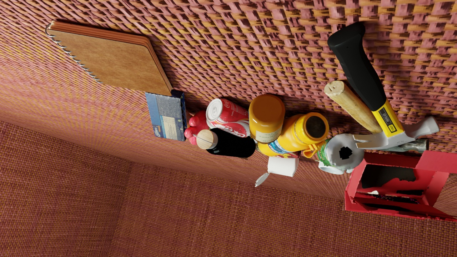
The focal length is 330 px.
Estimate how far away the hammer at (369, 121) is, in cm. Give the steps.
Opposite edges: (325, 86), (422, 152)
Actual size across the view ≈ 22.0 cm
Size in the image = √((422 - 325)² + (152 - 86)²) = 117 px
Depth = focal length · actual size / size in the image = 330 · 22.0 / 117 = 62.1 cm
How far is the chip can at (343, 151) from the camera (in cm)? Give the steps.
Opposite edges: (317, 153), (364, 153)
Actual size across the view ≈ 10.4 cm
Size in the image = 364 - 317 = 47 px
Depth = focal length · actual size / size in the image = 330 · 10.4 / 47 = 73.0 cm
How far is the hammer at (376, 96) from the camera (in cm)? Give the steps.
Opposite edges: (355, 22), (401, 144)
Actual size across the view ≈ 18.7 cm
Size in the image = √((401 - 355)² + (144 - 22)²) = 130 px
Depth = focal length · actual size / size in the image = 330 · 18.7 / 130 = 47.5 cm
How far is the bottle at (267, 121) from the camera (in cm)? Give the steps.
Opposite edges: (266, 94), (266, 143)
Actual size across the view ≈ 10.1 cm
Size in the image = 143 - 94 = 49 px
Depth = focal length · actual size / size in the image = 330 · 10.1 / 49 = 68.0 cm
